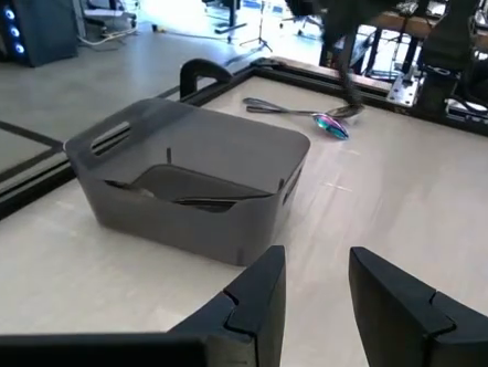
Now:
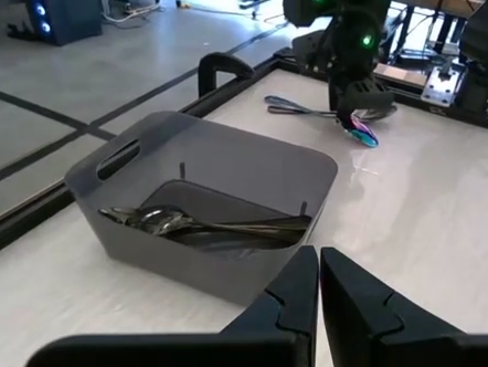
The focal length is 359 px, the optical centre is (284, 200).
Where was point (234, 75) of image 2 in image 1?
[214, 80]
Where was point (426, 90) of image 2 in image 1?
[391, 93]
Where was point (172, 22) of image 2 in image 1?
[148, 45]
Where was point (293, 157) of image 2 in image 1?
[271, 137]
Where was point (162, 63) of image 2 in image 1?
[139, 84]
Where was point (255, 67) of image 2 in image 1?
[234, 73]
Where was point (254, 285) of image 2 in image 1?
[239, 241]
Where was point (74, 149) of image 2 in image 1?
[49, 164]
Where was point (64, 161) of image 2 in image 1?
hidden
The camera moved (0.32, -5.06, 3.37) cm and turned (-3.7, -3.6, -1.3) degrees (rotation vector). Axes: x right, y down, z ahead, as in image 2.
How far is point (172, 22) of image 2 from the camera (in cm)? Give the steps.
In image 1: (148, 45)
Lens distortion: small
Without the rotation = (148, 45) rotated by (3.7, 3.6, 1.3) degrees = (173, 18)
Disparity in y = 18 - 22 = -4 px, too small to triangulate
Depth: about 336.1 cm
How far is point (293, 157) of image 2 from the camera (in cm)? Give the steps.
In image 1: (271, 137)
Lens distortion: small
Without the rotation = (271, 137) rotated by (3.7, 3.6, 1.3) degrees = (295, 113)
Disparity in y = 113 - 157 = -44 px
Pixels from centre = 113 - 200 = -87 px
Depth = (focal length * move down - pixels from centre * move ahead) / disparity = (359 * (-5.06) - (-87) * 3.37) / (-44) = (-1816.54 - (-293.19)) / (-44) = -1523.35 / (-44) = 34.6 cm
